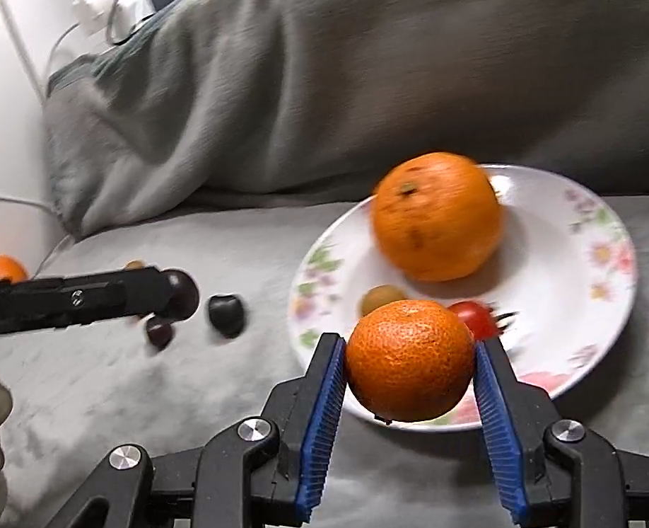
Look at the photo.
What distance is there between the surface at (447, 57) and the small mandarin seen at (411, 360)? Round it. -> 20cm
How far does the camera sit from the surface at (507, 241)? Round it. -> 24cm
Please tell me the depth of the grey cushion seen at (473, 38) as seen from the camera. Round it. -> 22cm
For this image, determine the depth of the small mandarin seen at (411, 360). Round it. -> 11cm
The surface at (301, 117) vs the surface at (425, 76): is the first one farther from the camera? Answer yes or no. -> yes
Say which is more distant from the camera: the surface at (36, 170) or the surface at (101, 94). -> the surface at (36, 170)
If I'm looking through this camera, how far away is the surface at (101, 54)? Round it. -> 37cm
